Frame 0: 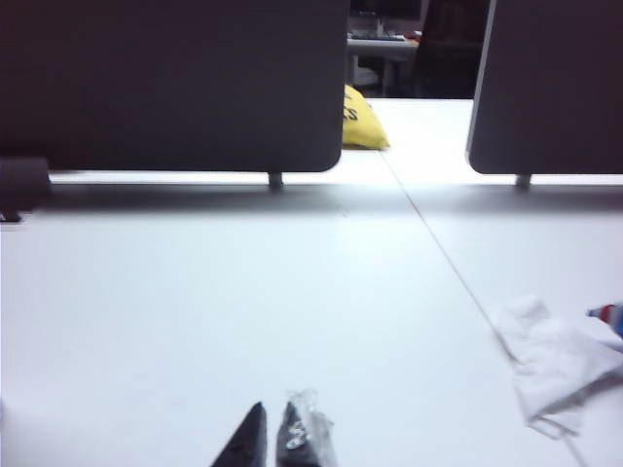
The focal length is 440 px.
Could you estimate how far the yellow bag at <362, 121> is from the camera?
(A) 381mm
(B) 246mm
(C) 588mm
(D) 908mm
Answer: D
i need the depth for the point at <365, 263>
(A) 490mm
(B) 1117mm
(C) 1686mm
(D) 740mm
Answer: A
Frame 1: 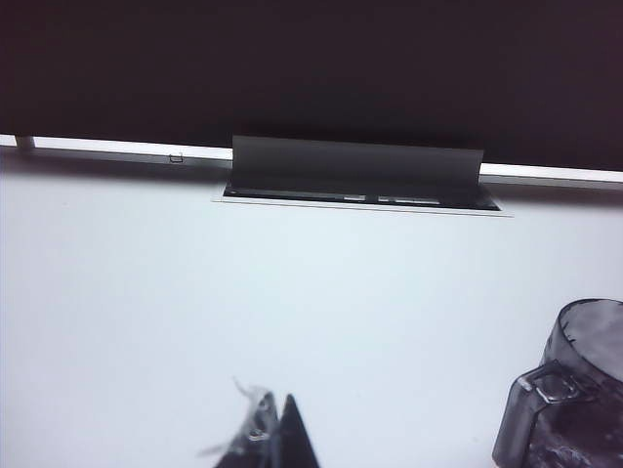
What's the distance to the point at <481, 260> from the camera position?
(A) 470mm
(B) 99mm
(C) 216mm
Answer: A
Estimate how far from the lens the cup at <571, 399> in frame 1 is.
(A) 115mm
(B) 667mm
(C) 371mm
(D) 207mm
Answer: D
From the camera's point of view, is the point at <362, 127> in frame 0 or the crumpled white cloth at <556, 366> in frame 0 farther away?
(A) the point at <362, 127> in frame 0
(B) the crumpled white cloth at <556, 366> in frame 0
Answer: A
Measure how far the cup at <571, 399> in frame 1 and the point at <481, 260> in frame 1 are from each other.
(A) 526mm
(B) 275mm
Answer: B
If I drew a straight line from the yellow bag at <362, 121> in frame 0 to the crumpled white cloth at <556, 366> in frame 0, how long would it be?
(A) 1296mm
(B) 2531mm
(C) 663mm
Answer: C
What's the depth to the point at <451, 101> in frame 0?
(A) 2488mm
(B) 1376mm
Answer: B
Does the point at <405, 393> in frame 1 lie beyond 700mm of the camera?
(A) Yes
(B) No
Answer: B
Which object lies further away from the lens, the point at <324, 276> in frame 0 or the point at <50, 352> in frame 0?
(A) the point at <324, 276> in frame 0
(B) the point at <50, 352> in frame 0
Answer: A
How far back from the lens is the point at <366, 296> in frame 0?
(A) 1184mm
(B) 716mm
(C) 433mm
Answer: C
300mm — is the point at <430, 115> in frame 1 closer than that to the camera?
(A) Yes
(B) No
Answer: B
